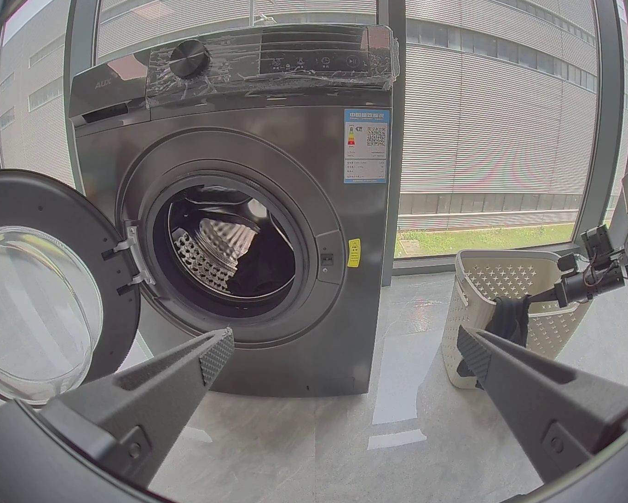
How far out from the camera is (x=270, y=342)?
1.727ft

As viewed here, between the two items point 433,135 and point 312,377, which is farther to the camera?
point 433,135

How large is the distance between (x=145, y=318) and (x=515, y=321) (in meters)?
0.837

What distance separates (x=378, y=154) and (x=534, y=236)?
4.760 ft

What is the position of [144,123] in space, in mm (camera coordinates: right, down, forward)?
(-283, -194, 310)

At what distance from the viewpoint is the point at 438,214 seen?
1.031 m

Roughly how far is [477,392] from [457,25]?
53.43 inches

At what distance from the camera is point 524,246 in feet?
3.684

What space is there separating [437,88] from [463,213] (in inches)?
24.02

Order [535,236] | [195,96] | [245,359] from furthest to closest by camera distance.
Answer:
[535,236] → [245,359] → [195,96]

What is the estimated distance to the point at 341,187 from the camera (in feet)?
1.160

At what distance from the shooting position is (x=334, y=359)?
1.801 feet

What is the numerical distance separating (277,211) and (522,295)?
2.759ft

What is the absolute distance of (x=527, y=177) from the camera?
2.976 feet

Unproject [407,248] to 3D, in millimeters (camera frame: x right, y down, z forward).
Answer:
(457, -9, 1121)

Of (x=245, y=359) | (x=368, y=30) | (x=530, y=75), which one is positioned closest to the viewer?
(x=368, y=30)

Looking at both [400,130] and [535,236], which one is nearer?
[400,130]

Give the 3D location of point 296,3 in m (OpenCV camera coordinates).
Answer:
(-0.097, -0.932, 0.617)

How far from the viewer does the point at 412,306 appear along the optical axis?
95.7 centimetres

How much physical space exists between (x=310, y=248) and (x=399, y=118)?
25.26 inches

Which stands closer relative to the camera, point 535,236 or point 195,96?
point 195,96

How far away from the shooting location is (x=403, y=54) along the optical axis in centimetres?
62.2

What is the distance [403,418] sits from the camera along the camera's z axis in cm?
56.6
